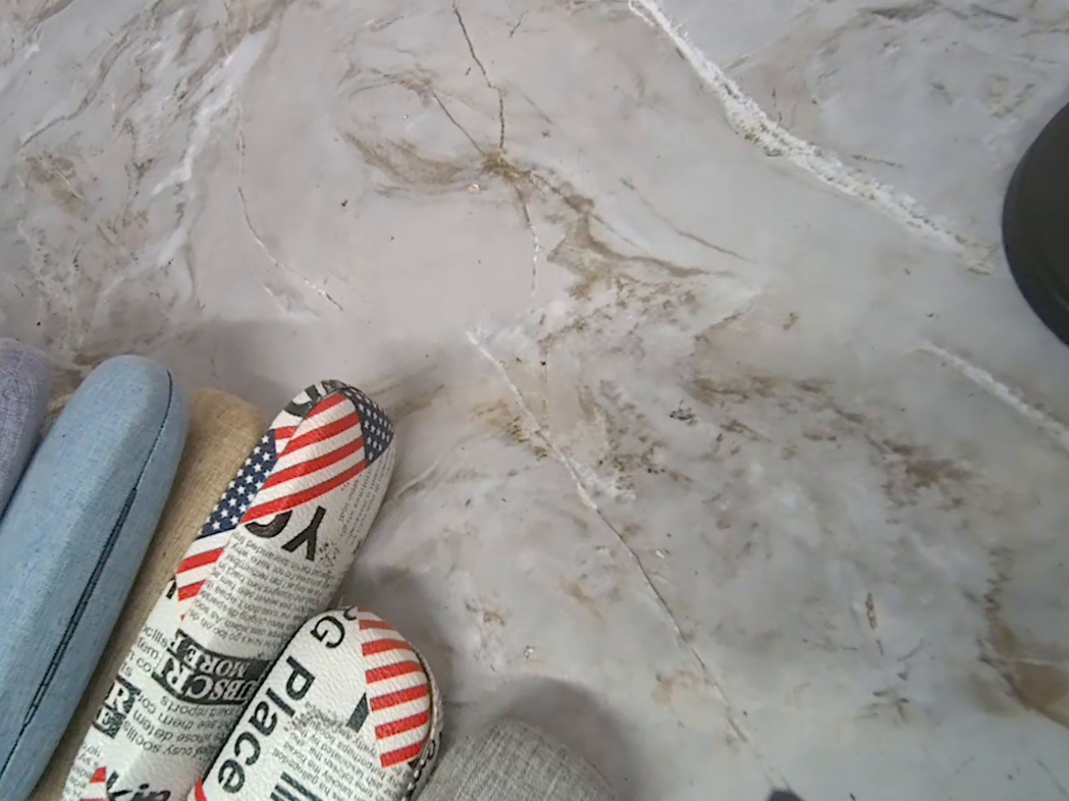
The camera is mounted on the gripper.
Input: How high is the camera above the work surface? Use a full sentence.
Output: The lens's height over the work surface is 23.4 cm.
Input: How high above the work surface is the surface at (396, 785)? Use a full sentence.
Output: Relative to the work surface, the height of the surface at (396, 785) is 2.3 cm.
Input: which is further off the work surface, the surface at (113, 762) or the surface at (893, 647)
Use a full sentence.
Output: Of the surface at (113, 762) and the surface at (893, 647), the surface at (113, 762) is higher.
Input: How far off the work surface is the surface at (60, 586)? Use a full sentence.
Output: Relative to the work surface, the height of the surface at (60, 586) is 6.4 cm.
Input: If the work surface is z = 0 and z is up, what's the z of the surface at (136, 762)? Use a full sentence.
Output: Measured up from the work surface, the surface at (136, 762) is at 5.8 cm.
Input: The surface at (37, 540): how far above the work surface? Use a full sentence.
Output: Measured up from the work surface, the surface at (37, 540) is at 6.7 cm.
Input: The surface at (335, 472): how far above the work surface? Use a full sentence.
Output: Measured up from the work surface, the surface at (335, 472) is at 4.9 cm.
